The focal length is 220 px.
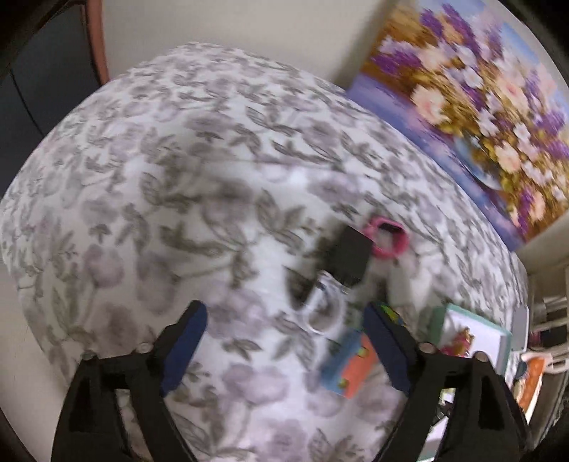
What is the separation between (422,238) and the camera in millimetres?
269

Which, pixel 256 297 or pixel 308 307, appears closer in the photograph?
pixel 308 307

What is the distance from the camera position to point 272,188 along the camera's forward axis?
249mm

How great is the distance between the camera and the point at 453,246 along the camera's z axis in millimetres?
284

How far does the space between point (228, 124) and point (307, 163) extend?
0.128 meters

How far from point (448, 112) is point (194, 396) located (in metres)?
0.568

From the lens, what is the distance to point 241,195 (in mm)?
238

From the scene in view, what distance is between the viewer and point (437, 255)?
26.6cm

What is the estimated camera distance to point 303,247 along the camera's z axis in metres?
0.233

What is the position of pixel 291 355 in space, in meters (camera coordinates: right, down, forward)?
(0.008, 0.108, 0.193)

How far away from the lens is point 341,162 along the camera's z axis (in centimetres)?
28.7

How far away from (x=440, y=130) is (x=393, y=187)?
7.81 inches

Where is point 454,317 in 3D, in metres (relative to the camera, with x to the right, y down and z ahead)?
(0.257, 0.110, 0.240)

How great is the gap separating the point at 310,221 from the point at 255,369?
0.168 metres

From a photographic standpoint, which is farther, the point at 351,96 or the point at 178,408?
the point at 351,96

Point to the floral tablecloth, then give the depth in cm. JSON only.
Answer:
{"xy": [160, 170], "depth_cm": 22.8}

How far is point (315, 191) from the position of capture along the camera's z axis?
261 millimetres

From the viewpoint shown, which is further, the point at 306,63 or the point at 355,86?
the point at 306,63
